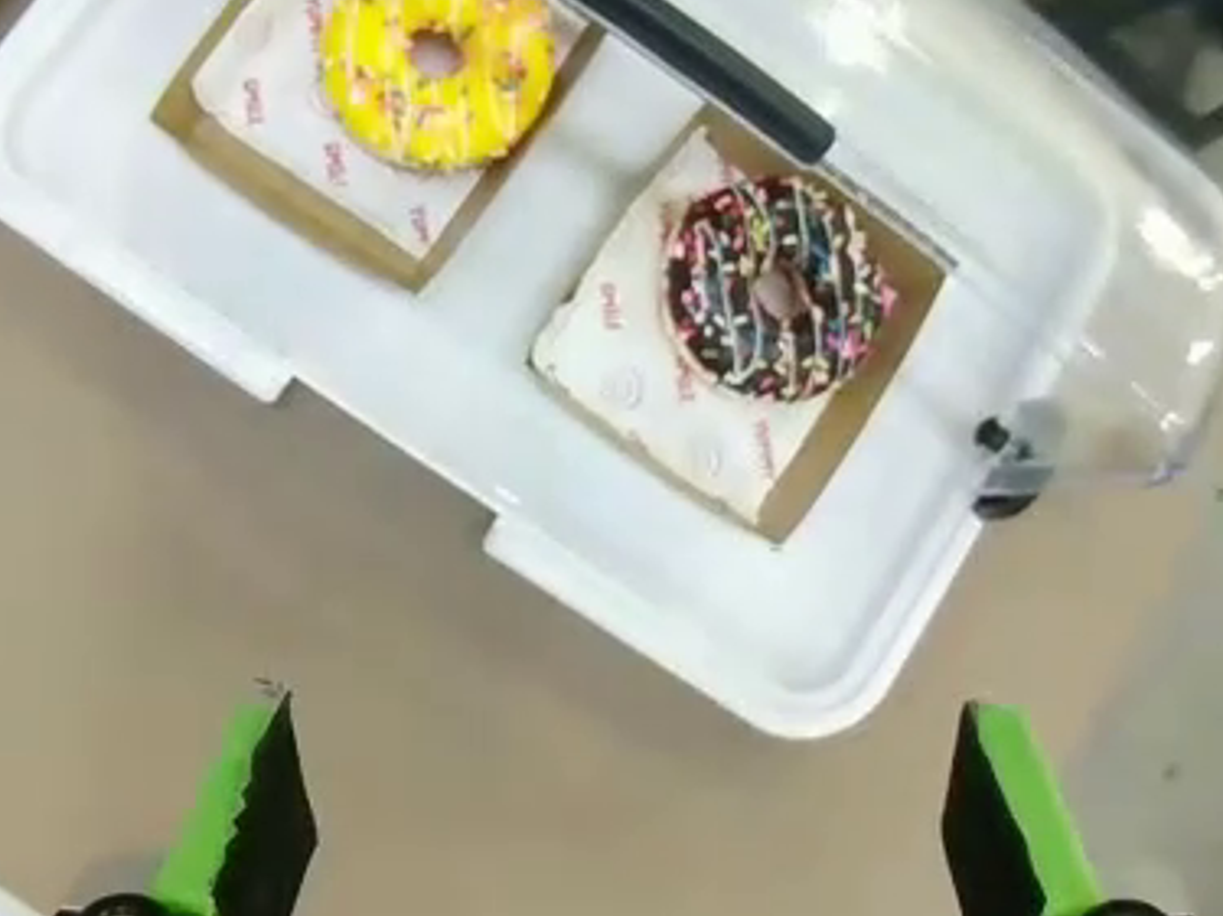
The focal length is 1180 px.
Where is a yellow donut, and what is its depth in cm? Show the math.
Pixel: (435, 40)
Edge pixels: (324, 60), (552, 60)
Span in pixels = 552 − 324 = 228 px
Actual span ≈ 9.1 cm
Distance = focal length × actual span ÷ span in pixels = 1180 × 9.1 ÷ 228 = 47.1 cm
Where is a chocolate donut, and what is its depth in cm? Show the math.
Pixel: (781, 226)
Edge pixels: (715, 189), (826, 389)
Span in pixels = √((826 − 715)² + (389 − 189)²) = 229 px
Actual span ≈ 9.2 cm
Distance = focal length × actual span ÷ span in pixels = 1180 × 9.2 ÷ 229 = 47.4 cm
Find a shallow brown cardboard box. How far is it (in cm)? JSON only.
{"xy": [269, 180], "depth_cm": 46.2}
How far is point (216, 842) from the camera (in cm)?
10.9
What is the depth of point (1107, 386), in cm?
34.2
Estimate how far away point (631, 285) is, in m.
0.47
